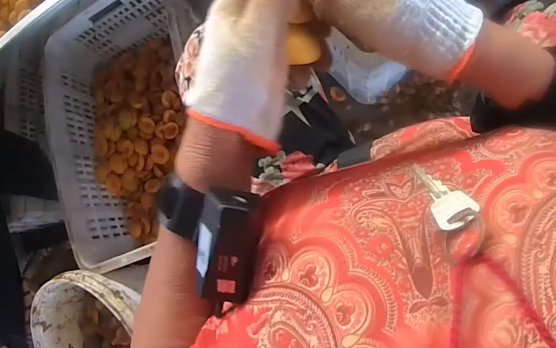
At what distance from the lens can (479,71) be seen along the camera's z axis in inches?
7.74

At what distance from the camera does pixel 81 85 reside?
0.82 m

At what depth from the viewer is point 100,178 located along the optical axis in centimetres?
82.1

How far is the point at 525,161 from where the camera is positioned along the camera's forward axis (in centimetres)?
17.5

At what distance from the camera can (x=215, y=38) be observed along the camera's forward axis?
0.21 m

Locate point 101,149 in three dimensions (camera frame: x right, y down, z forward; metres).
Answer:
(-0.415, -0.044, 0.808)

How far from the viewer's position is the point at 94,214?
754 mm

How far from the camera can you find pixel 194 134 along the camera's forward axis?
0.756 ft

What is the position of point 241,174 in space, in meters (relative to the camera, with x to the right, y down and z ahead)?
(-0.024, 0.000, 0.249)

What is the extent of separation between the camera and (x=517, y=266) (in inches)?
5.72

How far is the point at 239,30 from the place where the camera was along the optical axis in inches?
8.02

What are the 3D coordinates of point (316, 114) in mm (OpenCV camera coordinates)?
(42, -65, 408)
